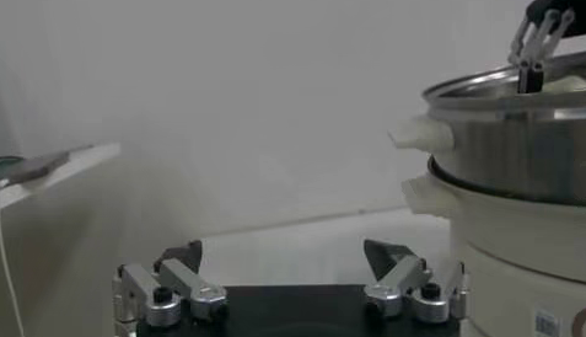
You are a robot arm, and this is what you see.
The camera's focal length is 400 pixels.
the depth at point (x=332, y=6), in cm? I'd say 65.0 centimeters.
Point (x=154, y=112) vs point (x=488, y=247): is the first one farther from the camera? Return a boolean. True
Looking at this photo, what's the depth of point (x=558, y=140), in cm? Its depth is about 25.8 centimeters.
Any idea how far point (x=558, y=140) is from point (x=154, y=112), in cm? approx 62.6 centimeters
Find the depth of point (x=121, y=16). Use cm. The camera is 67.9 centimeters from point (x=121, y=16).
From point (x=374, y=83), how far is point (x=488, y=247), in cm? Straight line: 40.3 centimeters.
